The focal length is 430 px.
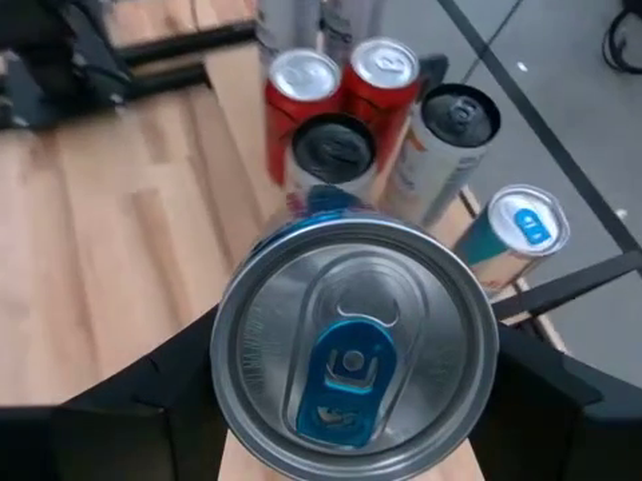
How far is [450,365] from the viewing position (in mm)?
79

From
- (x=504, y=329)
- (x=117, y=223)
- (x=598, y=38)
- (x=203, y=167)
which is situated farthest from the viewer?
(x=598, y=38)

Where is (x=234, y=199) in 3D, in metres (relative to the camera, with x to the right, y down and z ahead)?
(-0.096, -0.045, 0.475)

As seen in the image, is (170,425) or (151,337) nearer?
(170,425)

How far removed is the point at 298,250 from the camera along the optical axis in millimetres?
74

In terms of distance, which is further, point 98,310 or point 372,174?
point 98,310

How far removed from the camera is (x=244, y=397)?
0.077 meters

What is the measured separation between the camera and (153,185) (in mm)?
474

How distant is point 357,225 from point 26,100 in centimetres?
55.3

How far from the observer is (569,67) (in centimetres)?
186.1

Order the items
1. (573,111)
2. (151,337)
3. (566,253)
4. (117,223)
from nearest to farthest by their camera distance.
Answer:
(151,337), (117,223), (566,253), (573,111)

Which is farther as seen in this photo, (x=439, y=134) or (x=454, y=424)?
(x=439, y=134)

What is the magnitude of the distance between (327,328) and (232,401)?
2.1 cm

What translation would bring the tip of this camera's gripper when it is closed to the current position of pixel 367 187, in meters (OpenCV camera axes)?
(0.023, -0.052, 0.163)

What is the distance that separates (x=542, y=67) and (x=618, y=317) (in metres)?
1.076

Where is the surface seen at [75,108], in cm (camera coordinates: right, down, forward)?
(-28.2, -15.1, 48.2)

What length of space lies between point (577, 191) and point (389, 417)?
177.2 centimetres

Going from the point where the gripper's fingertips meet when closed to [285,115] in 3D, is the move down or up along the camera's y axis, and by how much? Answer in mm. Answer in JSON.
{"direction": "up", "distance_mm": 117}

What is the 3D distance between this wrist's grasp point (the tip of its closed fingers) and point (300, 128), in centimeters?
18.7

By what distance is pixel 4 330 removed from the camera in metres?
0.392

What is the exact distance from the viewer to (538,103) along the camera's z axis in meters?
1.757

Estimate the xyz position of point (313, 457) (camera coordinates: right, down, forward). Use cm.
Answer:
(-0.1, 4.0, 7.8)

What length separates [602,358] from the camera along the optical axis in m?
1.322

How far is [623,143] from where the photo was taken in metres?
1.700

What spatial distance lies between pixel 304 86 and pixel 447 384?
29.1cm

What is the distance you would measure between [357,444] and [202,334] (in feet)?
0.117

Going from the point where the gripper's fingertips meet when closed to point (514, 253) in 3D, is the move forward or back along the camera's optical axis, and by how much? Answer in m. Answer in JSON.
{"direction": "forward", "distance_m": 0.167}
